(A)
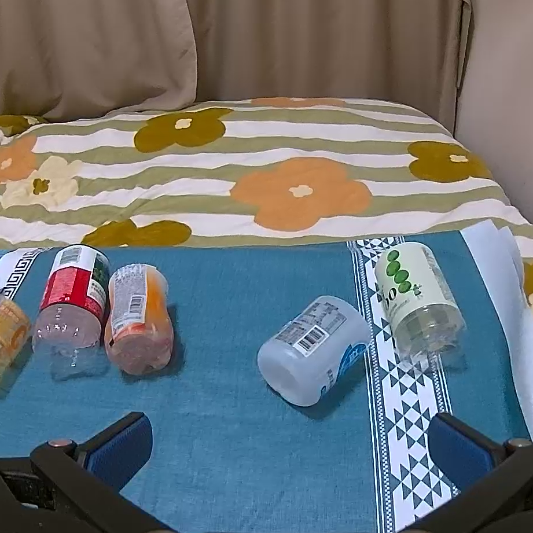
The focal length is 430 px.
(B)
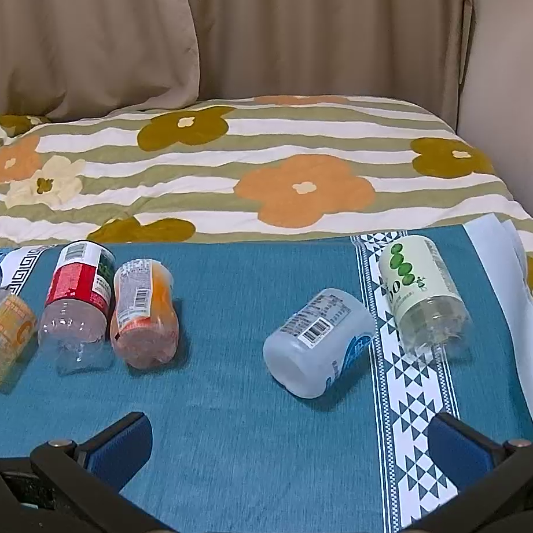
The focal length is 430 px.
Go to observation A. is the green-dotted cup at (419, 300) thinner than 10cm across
Yes.
